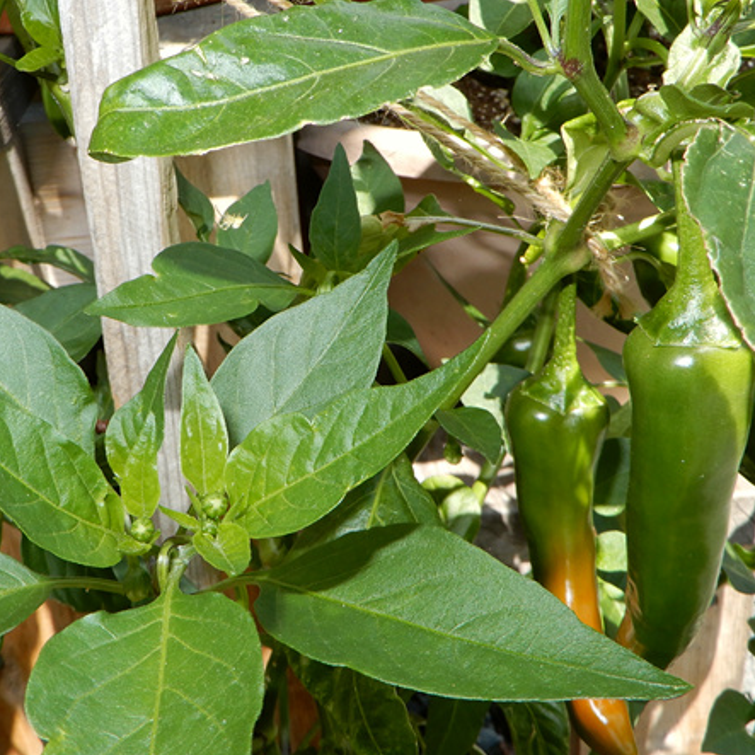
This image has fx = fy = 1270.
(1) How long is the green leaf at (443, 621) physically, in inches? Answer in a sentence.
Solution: It measures roughly 3.7 inches.
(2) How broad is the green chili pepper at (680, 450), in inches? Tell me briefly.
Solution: Roughly 1.1 inches.
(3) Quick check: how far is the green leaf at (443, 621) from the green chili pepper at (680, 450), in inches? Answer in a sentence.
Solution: It comes to 3.8 inches.
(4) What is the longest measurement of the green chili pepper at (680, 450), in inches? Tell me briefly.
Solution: 4.8 inches end to end.
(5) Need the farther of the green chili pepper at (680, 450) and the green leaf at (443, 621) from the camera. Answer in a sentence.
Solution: The green chili pepper lies farther out.
